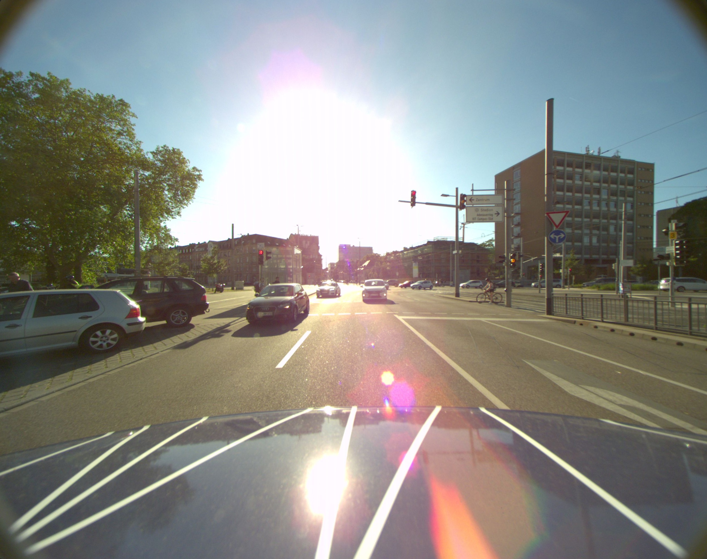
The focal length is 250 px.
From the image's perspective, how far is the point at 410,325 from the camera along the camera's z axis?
8.28m

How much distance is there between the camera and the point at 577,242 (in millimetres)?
73303

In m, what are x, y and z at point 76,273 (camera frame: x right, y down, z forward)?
(-33.44, -0.99, 29.84)

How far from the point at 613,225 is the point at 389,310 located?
10376 cm

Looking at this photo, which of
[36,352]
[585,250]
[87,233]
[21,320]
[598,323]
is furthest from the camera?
[585,250]

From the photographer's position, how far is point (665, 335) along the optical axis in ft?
21.9

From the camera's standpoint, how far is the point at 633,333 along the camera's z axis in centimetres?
717

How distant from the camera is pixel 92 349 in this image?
541cm

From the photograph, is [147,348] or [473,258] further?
[473,258]

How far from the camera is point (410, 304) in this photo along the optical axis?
15.4 m

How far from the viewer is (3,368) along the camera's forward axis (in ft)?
15.1

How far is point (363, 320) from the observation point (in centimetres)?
948

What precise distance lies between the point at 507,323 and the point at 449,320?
2014 millimetres

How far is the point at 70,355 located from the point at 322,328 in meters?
5.77

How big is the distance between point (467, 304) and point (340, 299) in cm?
958

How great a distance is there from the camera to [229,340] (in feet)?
23.0

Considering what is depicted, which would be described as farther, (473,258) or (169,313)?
(473,258)

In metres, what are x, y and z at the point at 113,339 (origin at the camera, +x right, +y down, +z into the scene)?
(-5.38, 1.27, 5.52)

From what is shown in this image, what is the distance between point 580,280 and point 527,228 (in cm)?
2290

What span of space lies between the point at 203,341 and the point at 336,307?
785 centimetres

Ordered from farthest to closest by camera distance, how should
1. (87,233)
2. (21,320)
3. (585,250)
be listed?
(585,250), (87,233), (21,320)

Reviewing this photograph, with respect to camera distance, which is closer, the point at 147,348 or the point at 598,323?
the point at 147,348

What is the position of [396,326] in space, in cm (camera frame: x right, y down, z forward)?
(138, 147, 821)
